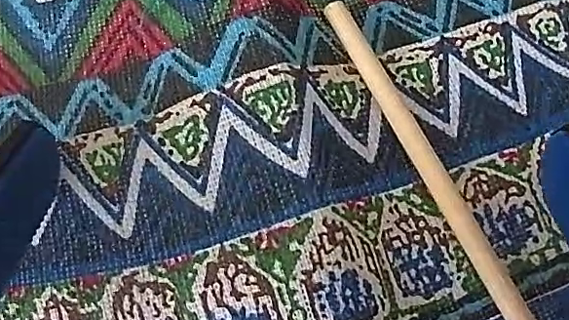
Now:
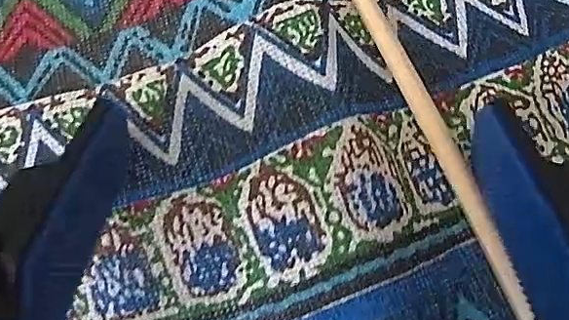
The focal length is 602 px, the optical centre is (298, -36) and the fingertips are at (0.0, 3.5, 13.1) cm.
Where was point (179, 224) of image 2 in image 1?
[130, 304]
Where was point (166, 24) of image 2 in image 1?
[127, 81]
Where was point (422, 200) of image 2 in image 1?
[402, 293]
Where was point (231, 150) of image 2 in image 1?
[188, 229]
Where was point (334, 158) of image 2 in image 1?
[301, 253]
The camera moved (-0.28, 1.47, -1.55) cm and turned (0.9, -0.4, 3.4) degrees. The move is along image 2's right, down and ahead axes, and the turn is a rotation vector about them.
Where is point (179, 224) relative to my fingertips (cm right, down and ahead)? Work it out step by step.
Match in image 1: (130, 304)
Lens distortion: too large to triangulate
Depth by eye ≈ 11.2 cm
Right of the camera ≈ -2.4 cm
Down from the camera ≈ 5.3 cm
From the fingertips = (right, down, depth) − fingertips = (-2.4, 5.3, 11.2) − (0.0, 3.5, 13.1) = (-2.4, 1.8, -1.9) cm
Would closing now pinch that exact spot? maybe
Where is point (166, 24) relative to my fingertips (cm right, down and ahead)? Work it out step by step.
Match in image 1: (127, 81)
Lens distortion: small
Without the rotation = (127, 81) rotated by (-0.9, 0.4, -3.4) degrees = (138, 100)
Parallax in y = 100 − 24 = 76 px
Pixels from centre = 100 − (-36) = 136 px
Depth = (focal length × move down − pixels from centre × move ahead) ÷ parallax = (602 × 1.47 − 136 × (-1.55)) ÷ 76 = (884.94 − (-210.8)) ÷ 76 = 1095.74 ÷ 76 = 14.4 cm
Right of the camera = (x − centre x) × depth ÷ focal length = (166 − 298) × 14.4 ÷ 602 = -3.2 cm
Down from the camera = (y − centre y) × depth ÷ focal length = (24 − (-36)) × 14.4 ÷ 602 = 1.4 cm
From the fingertips = (right, down, depth) − fingertips = (-3.2, 1.4, 14.4) − (0.0, 3.5, 13.1) = (-3.2, -2.1, 1.3) cm
Would closing now pinch that exact spot? no
